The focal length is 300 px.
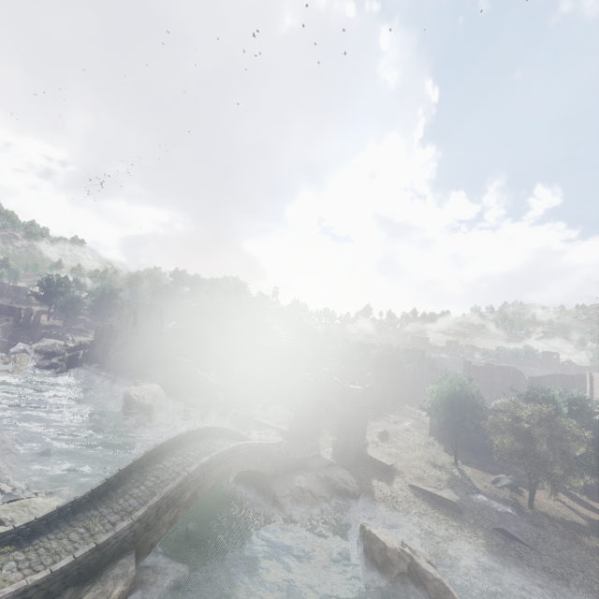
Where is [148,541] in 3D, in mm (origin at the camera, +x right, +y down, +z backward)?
(-6916, 11070, -13703)

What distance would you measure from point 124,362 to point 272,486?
38.7 m

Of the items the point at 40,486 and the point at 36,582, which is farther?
the point at 40,486

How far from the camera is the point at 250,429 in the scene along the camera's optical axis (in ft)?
109

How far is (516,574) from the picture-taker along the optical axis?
17.6m

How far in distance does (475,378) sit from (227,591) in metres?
70.4

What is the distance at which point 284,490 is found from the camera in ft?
67.4

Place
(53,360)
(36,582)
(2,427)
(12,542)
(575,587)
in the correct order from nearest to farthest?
(36,582), (12,542), (575,587), (2,427), (53,360)

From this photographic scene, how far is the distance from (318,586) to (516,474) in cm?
2662

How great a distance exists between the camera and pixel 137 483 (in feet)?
52.5

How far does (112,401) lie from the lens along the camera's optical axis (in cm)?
3825

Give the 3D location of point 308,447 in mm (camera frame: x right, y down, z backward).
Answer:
(866, 14441, -29156)

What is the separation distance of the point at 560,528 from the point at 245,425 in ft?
90.5

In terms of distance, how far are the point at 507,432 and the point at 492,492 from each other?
19.0ft

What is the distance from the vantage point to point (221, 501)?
21141 mm

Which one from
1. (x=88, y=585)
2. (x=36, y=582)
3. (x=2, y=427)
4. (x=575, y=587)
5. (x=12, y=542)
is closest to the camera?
(x=36, y=582)

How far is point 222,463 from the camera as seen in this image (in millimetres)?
17266

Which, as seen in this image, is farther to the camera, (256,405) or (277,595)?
(256,405)

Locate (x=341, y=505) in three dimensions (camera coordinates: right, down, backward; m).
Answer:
(2.99, 14.79, -21.47)

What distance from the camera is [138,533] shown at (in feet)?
43.9

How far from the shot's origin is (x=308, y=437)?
1239 inches

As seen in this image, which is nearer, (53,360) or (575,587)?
(575,587)

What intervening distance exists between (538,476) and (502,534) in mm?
5114
